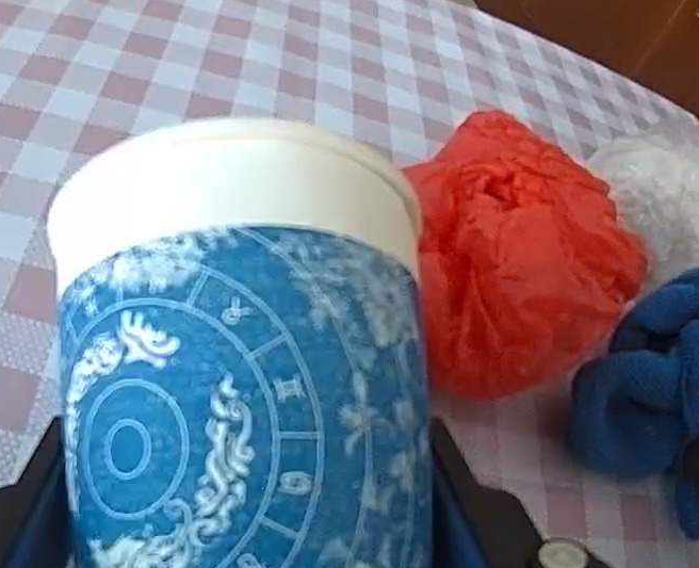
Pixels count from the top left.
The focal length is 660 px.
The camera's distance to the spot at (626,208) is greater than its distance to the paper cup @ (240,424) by 5 in.
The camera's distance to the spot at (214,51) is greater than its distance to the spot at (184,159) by 6 in.
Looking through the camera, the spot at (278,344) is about 3 in away.
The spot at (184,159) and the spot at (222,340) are 1 in apart.
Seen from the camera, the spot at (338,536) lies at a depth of 3 in.
